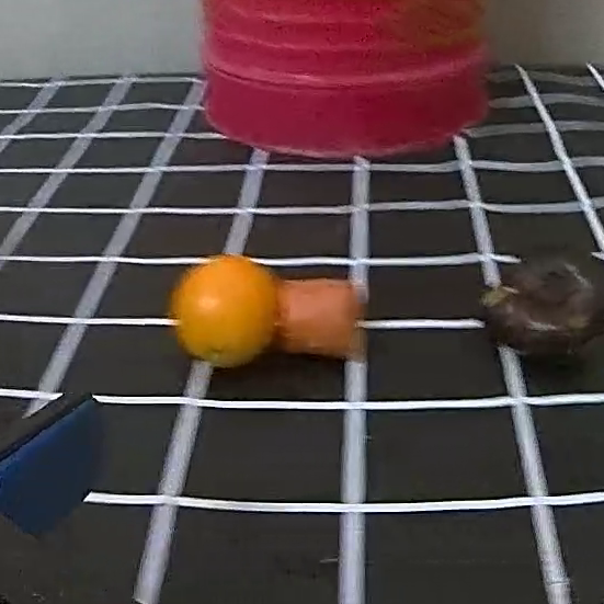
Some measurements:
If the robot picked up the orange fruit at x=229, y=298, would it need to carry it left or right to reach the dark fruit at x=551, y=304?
right
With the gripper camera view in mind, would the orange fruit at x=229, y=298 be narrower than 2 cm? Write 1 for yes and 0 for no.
0
